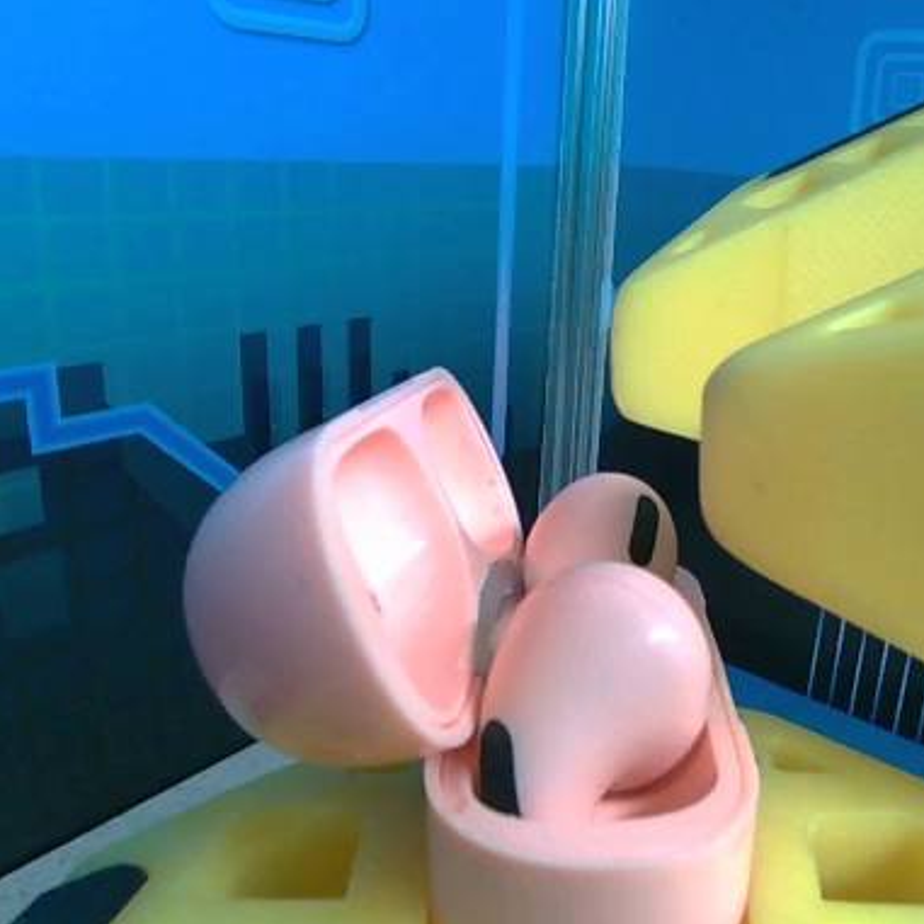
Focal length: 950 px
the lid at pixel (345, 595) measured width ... 3.0 cm
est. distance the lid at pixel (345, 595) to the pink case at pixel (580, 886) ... 2.3 cm
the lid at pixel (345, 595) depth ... 6.1 cm
